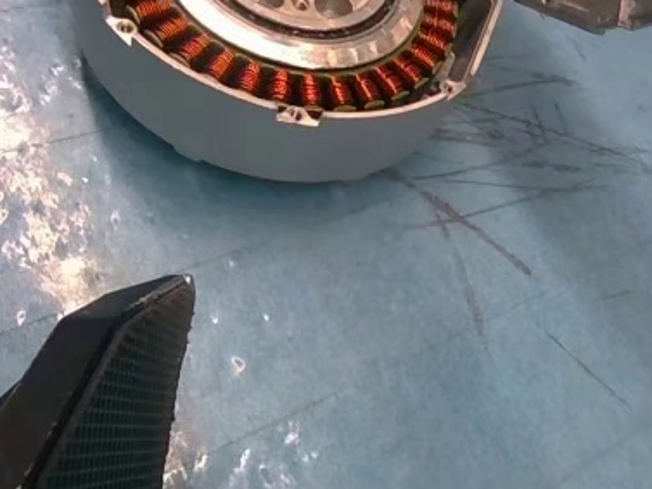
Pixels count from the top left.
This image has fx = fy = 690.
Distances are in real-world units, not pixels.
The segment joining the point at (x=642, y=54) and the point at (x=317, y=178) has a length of 5.2 inches.
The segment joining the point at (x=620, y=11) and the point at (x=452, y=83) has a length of 1.4 inches.
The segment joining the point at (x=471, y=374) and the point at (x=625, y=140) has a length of 3.6 inches.
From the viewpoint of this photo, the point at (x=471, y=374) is 6.1 inches away.
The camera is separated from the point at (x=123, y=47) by 5.1 inches.
